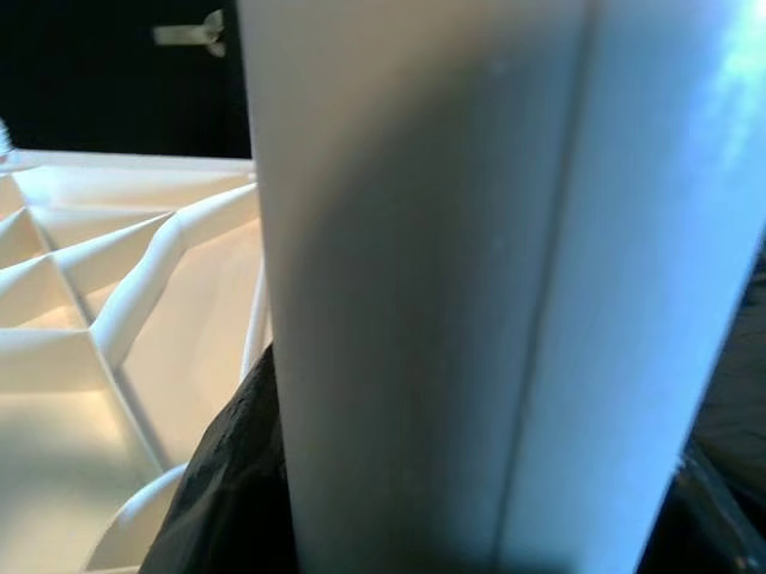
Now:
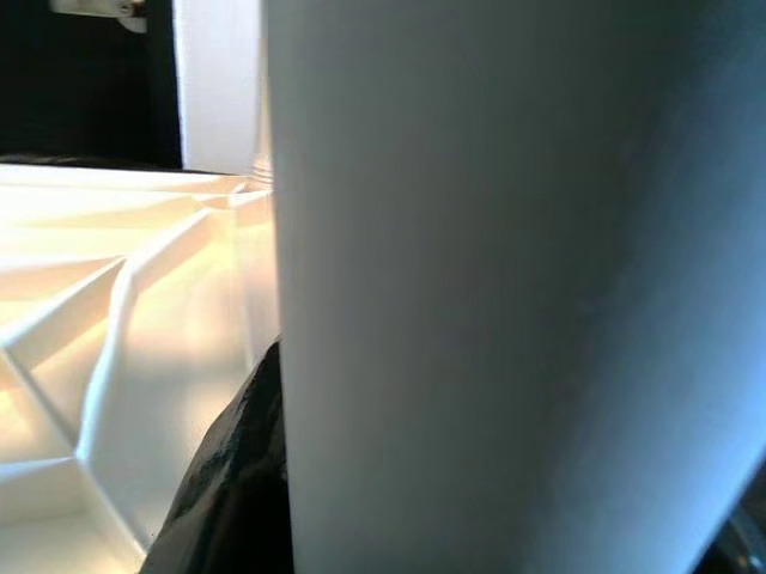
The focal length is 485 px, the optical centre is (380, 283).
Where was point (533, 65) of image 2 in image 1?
out of view
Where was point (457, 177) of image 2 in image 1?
out of view
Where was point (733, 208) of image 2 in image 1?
out of view
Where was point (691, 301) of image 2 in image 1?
out of view
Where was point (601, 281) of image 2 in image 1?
out of view
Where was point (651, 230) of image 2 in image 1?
out of view
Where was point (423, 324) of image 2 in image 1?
out of view
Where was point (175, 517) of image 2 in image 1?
on the gripper
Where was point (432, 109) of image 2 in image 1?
out of view
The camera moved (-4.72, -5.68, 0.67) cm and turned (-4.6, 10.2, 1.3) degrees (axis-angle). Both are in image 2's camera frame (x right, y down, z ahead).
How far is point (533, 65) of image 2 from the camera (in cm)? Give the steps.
In image 1: out of view, so can't triangulate
Depth ≈ 4.4 cm
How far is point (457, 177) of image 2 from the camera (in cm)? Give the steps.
In image 1: out of view, so can't triangulate
Depth ≈ 4.8 cm
